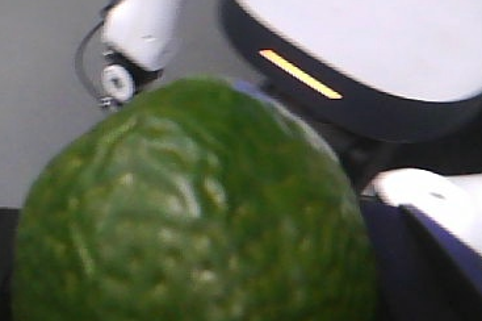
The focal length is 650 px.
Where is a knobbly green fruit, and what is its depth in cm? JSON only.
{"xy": [193, 279], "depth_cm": 8.2}
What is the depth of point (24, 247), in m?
0.10
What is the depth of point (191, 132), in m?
0.09
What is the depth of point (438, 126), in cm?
55.4
